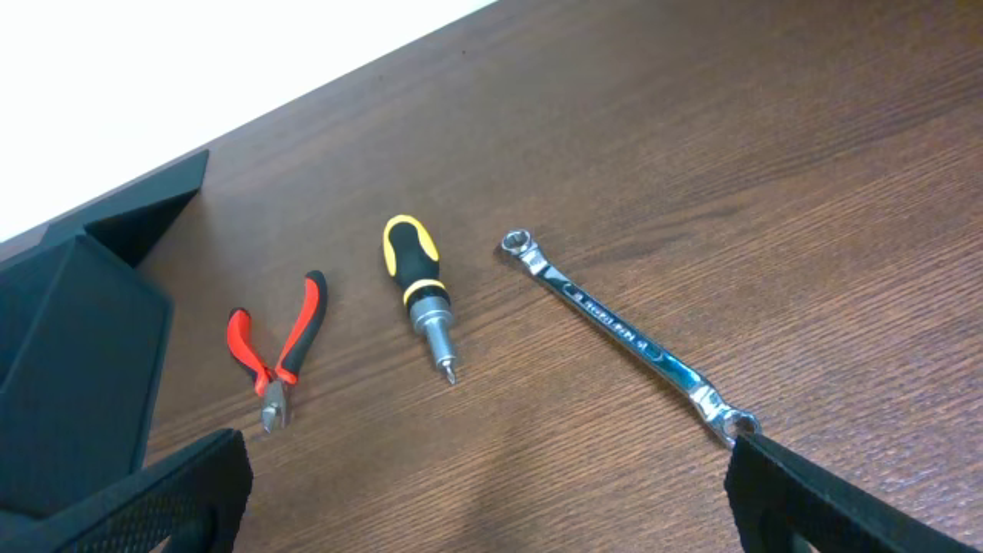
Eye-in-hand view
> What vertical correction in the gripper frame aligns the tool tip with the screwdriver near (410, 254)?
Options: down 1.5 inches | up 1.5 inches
down 1.5 inches
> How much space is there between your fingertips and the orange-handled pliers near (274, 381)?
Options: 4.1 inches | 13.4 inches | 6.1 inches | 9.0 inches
9.0 inches
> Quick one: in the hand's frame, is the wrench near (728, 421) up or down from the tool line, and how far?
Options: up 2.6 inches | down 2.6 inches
down 2.6 inches
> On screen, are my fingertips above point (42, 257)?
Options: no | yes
no
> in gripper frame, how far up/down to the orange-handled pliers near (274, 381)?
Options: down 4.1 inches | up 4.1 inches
down 4.1 inches
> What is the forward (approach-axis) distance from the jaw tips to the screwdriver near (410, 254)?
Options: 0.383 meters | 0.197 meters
0.197 meters
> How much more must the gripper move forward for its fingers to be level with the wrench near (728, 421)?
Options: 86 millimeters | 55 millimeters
86 millimeters
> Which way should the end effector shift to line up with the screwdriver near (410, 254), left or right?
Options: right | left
left
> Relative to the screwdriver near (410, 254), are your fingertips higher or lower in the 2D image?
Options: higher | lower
lower
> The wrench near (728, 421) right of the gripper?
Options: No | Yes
Yes
